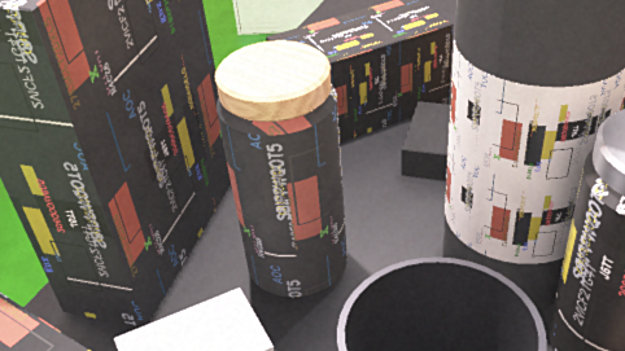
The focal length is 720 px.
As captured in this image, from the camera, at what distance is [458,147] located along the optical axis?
381 mm

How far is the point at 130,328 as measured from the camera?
0.434 metres

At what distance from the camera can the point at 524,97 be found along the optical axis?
1.083 feet

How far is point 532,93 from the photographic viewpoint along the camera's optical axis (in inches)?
12.89

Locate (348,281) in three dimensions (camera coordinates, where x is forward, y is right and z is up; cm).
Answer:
(44.9, 2.3, -6.7)

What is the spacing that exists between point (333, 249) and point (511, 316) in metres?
0.140

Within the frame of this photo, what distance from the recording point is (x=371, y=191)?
0.515 m

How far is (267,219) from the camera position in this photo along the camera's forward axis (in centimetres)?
39.7

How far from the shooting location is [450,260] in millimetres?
319

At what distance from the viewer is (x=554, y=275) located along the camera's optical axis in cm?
40.3

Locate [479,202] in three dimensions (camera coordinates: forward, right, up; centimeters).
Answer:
(38.4, 9.0, -1.5)

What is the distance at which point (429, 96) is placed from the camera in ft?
1.900

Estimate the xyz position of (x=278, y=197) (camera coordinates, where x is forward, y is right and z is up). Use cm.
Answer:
(38.5, -1.8, -1.2)
